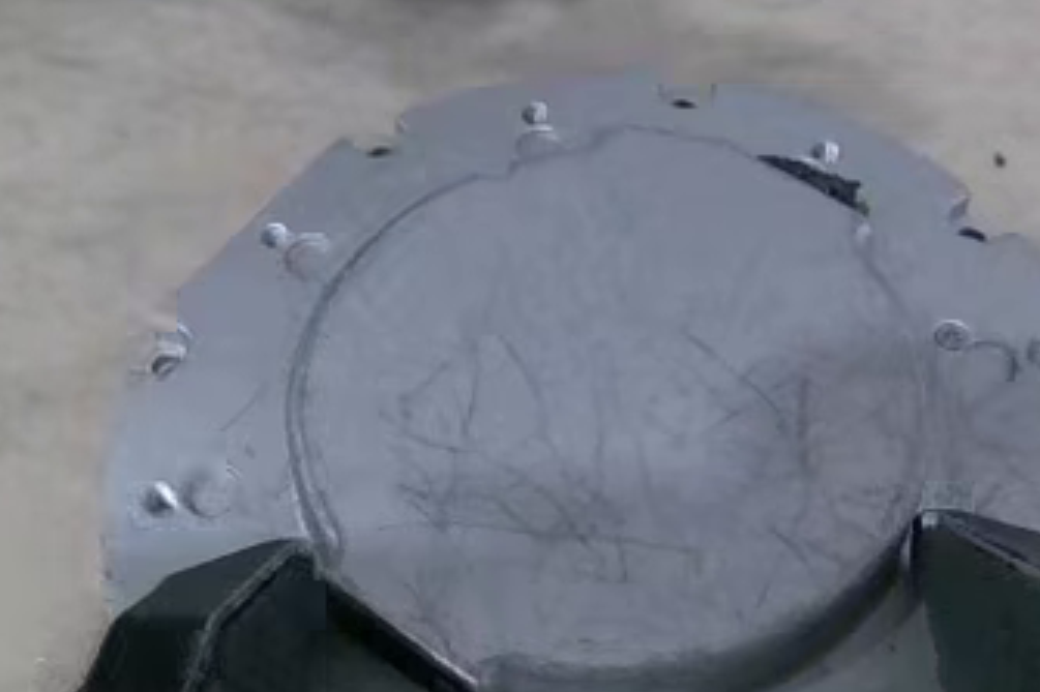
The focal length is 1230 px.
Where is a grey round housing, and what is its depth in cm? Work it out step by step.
Location: (603, 373)
Edges: (176, 309), (932, 680)
Size in pixels = √((932 - 176)² + (680 - 309)²) = 842 px
True size ≈ 8.1 cm
Distance = focal length × true size / size in pixels = 1230 × 8.1 / 842 = 11.8 cm
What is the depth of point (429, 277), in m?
0.121
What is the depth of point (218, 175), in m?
0.210
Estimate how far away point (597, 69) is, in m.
0.217
